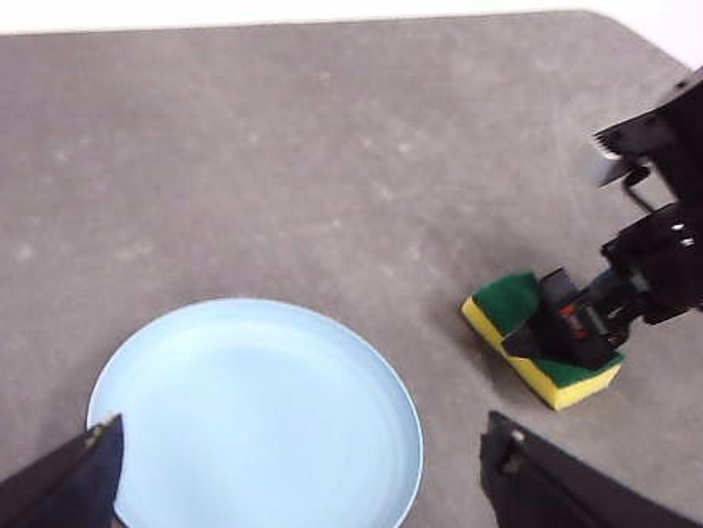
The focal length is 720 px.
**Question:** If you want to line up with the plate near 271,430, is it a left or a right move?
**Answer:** left

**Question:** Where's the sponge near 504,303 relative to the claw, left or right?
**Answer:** right

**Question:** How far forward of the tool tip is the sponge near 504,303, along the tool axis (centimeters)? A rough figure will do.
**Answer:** 37cm

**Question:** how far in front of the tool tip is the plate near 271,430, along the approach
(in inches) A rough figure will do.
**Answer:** 11in

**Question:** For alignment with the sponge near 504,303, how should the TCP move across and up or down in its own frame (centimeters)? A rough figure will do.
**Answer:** right 15cm, down 12cm

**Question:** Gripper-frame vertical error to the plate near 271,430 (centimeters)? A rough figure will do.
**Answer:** down 17cm

